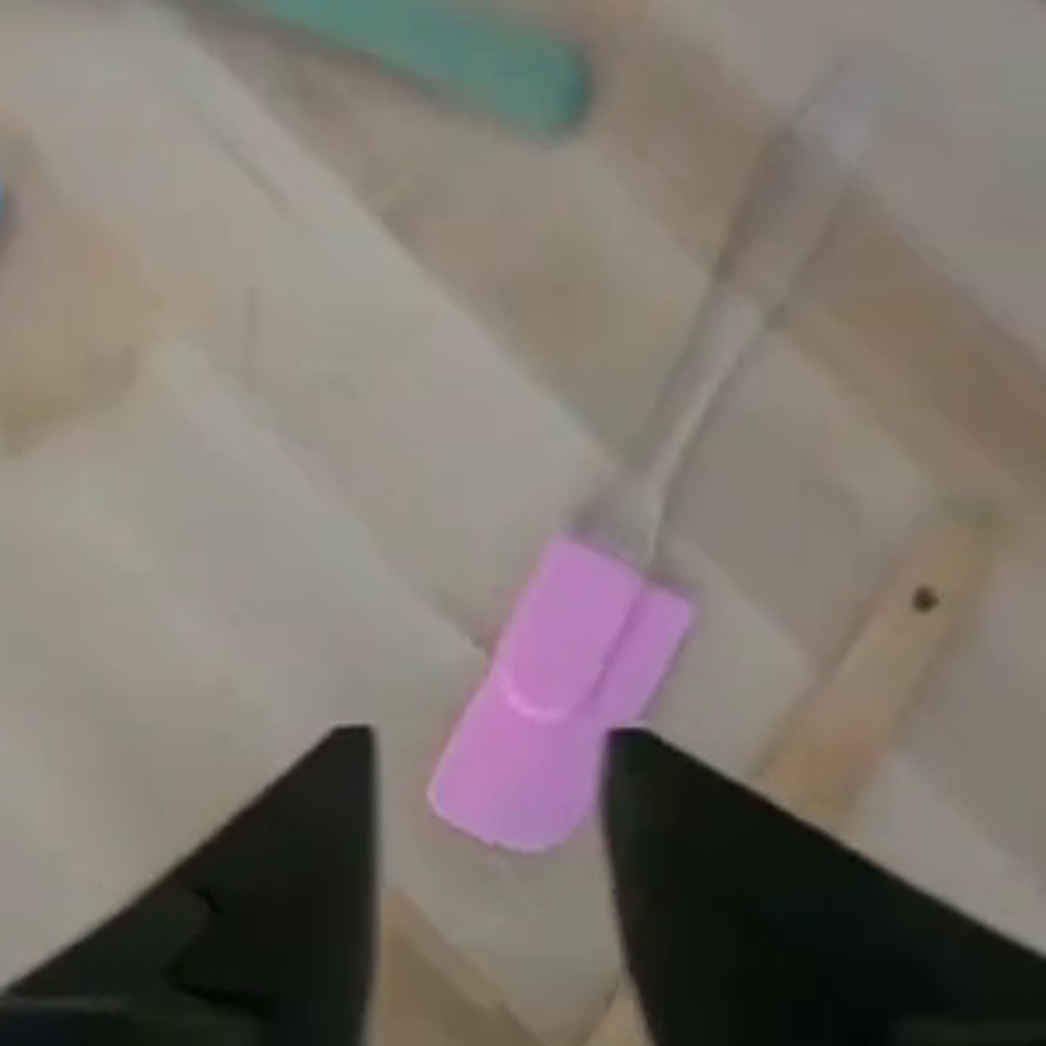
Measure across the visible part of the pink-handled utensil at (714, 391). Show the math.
Real size ≈ 18.0 cm
Opposite edges: (490, 840), (874, 74)
Size in pixels = √((874 - 490)² + (840 - 74)²) = 857 px
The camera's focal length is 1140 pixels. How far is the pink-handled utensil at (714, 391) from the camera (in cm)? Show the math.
Distance = focal length · real size / size in pixels = 1140 · 18.0 / 857 = 23.9 cm
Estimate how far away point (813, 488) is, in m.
0.230
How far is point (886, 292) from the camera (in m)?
0.234
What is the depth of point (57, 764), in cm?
22.7
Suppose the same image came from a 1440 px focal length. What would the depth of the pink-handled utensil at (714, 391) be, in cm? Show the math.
Distance = focal length · real size / size in pixels = 1440 · 18.0 / 857 = 30.2 cm
